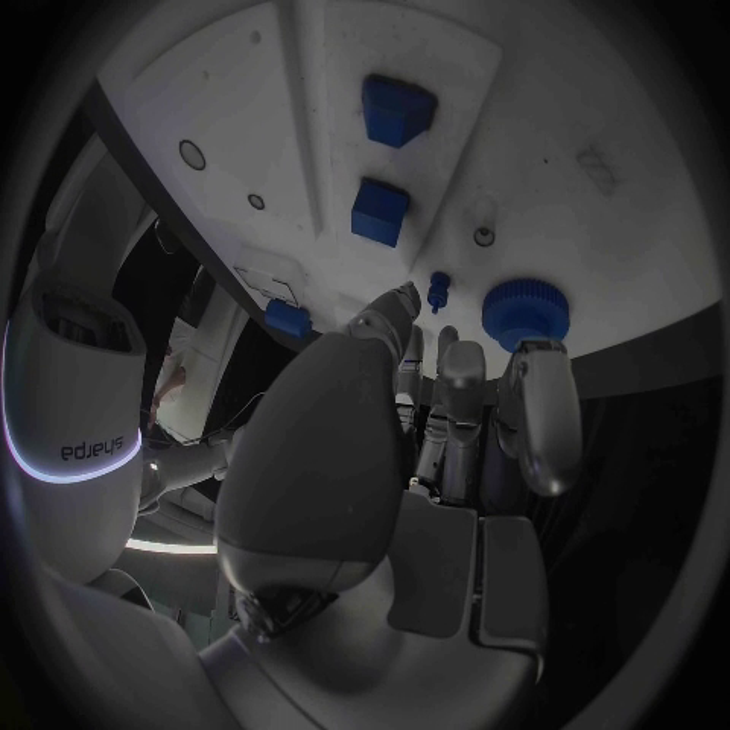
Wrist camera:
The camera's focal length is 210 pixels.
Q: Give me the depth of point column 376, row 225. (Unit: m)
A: 0.081 m.
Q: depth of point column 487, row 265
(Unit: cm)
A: 10.5 cm.
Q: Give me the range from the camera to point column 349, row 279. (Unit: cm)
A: 17.5 cm.
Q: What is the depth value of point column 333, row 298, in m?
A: 0.223 m.
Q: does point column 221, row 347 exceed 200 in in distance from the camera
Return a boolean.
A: False
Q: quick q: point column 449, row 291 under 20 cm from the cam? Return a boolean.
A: True
